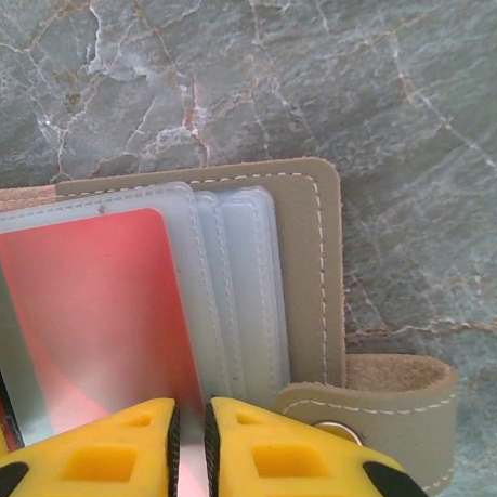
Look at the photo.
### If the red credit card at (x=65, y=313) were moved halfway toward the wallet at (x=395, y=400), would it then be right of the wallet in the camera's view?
no

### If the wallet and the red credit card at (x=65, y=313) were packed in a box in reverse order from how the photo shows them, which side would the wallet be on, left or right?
left

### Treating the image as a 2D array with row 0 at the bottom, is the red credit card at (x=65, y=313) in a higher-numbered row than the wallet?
yes

